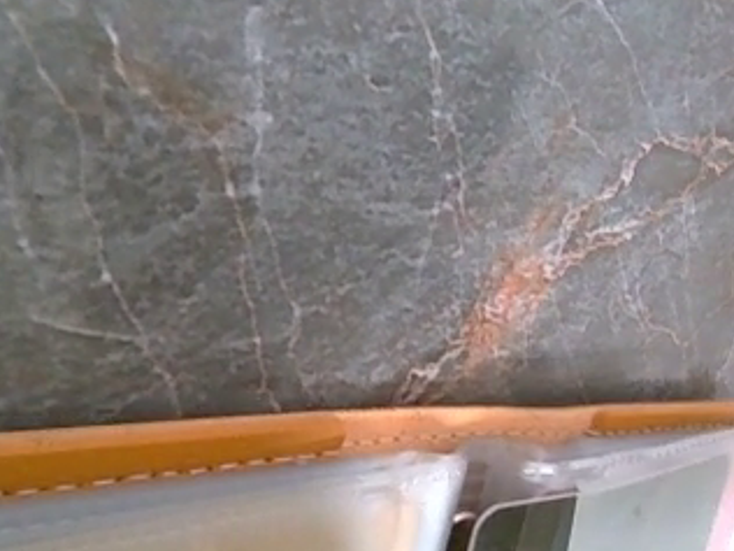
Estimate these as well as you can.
Q: What depth would a depth sensor at the camera report for the spot at pixel (507, 263)?
A: 10.4 centimetres
Q: Checking: how far is the spot at pixel (317, 226) from my camera right now?
A: 8.4 centimetres
Q: the depth at the spot at pixel (108, 161)?
A: 6.9 centimetres
Q: How much distance separates the camera from the spot at pixel (632, 166)?
A: 11.6 centimetres
Q: i need the depth for the spot at pixel (468, 342)
A: 10.3 centimetres
